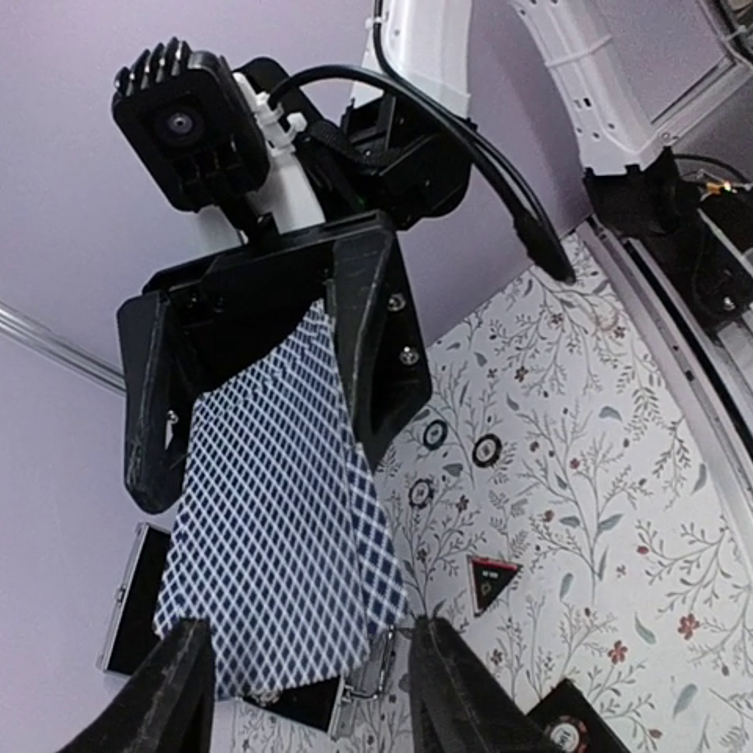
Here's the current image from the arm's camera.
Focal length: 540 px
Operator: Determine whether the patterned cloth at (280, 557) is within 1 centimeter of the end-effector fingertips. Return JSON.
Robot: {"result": false}
